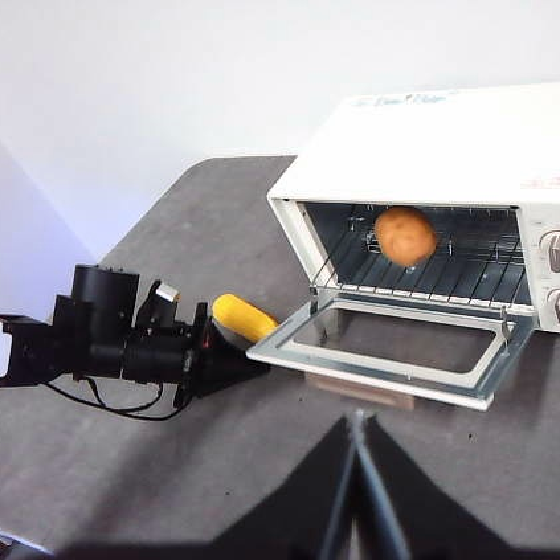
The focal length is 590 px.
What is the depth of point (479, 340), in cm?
70.1
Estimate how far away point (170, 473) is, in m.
0.710
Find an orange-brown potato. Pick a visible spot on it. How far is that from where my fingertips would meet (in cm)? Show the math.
Where the fingertips would meet: pixel (360, 429), depth: about 13.4 cm
Orange-brown potato: pixel (405, 233), depth: about 64.9 cm
Ahead = object depth - fingertip depth = 64.9 - 13.4 = 51.5 cm
Right of the fingertips: about 4.8 cm
Down from the fingertips: about -11.4 cm
Distance = sqrt(ahead^2 + right^2 + down^2) = sqrt(51.5^2 + 4.8^2 + (-11.4)^2) = 53.0 cm
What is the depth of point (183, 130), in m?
1.233
